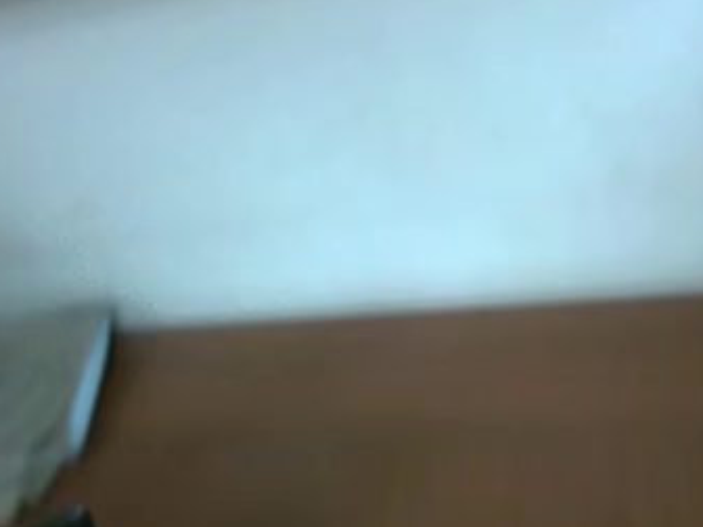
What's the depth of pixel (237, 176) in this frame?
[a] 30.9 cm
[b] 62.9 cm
b
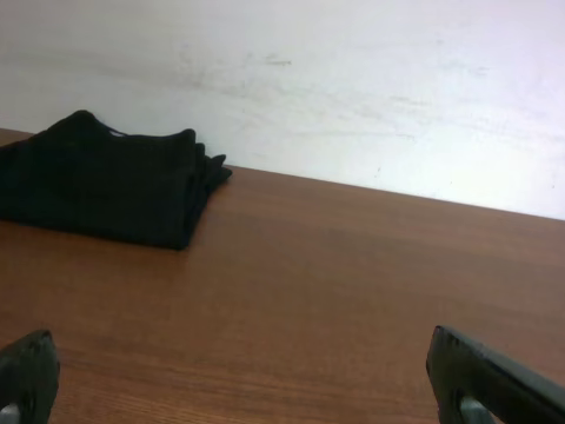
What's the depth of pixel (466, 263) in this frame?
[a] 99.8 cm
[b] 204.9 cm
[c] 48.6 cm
c
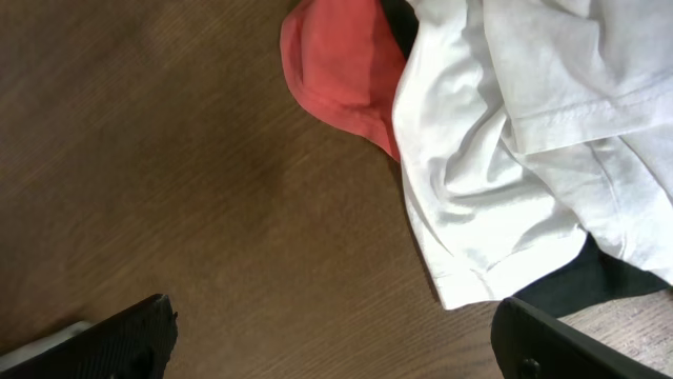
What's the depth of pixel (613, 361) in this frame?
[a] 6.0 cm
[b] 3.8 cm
a
